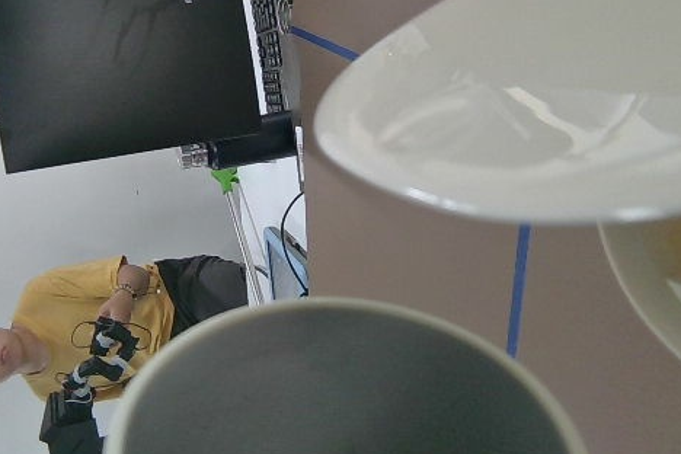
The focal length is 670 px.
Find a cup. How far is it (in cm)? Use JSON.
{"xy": [315, 408], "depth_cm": 15.6}
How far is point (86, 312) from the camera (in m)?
2.108
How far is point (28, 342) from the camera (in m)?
2.065
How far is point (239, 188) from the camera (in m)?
1.604
